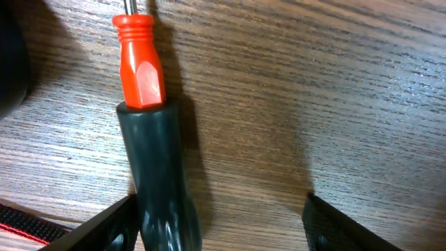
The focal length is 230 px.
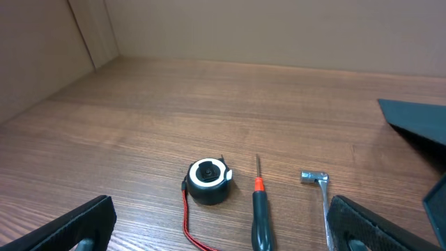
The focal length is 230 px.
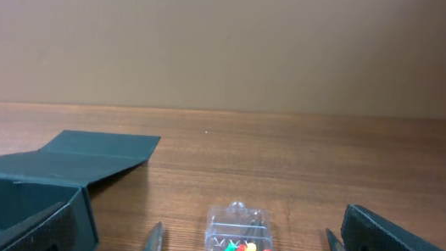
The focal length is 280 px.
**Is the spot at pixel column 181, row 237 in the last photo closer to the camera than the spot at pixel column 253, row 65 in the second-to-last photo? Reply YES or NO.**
YES

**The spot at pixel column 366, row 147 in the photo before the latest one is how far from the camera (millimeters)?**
roughly 343 millimetres

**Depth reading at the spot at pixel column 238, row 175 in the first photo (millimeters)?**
roughly 91 millimetres

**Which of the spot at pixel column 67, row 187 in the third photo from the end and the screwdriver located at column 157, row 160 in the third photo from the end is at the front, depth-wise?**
the screwdriver located at column 157, row 160 in the third photo from the end

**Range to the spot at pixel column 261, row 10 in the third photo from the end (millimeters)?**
roughly 67 millimetres

